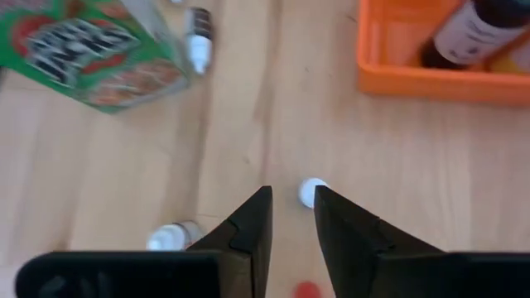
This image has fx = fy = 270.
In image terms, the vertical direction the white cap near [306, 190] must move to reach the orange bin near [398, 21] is up.
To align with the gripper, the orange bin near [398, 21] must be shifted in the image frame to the left.
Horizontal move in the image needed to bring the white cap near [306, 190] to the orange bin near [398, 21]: right.
